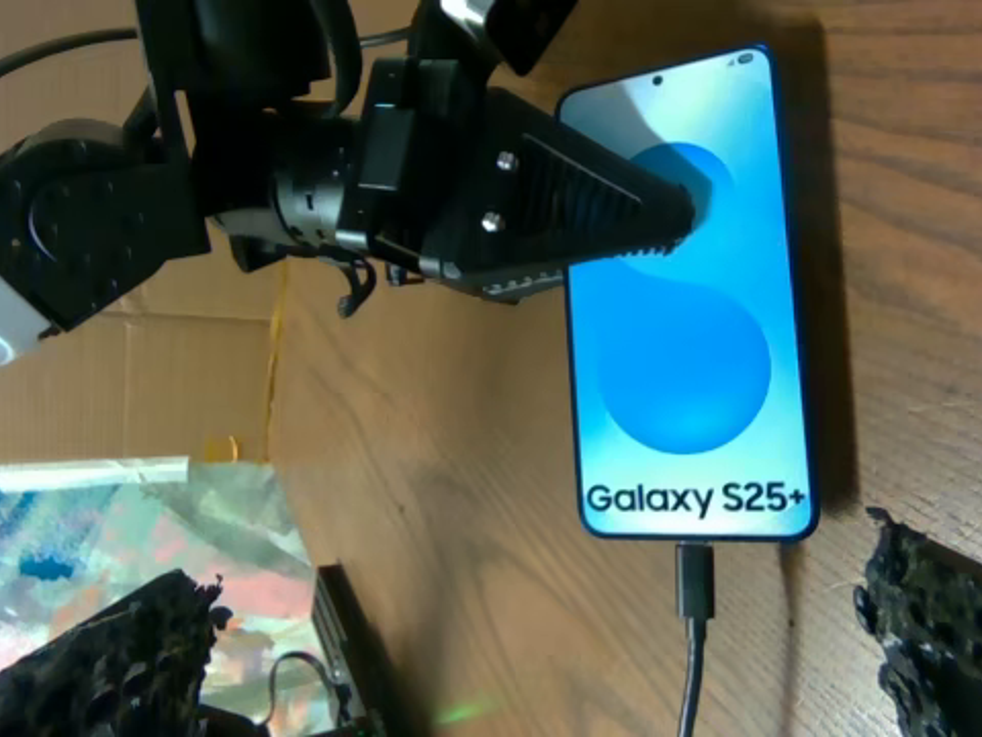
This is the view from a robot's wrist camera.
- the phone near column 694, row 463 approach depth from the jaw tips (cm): 10.4
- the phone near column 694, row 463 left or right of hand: right
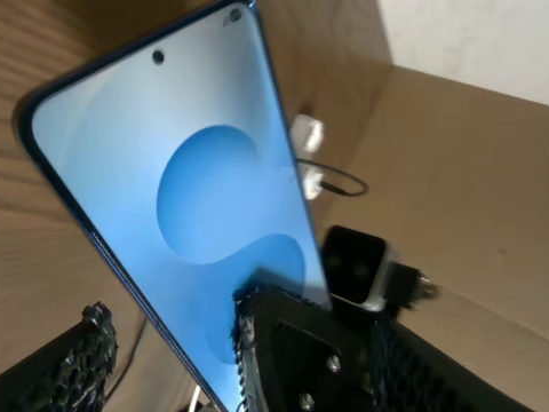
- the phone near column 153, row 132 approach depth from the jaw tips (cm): 2.5
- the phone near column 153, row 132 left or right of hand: left
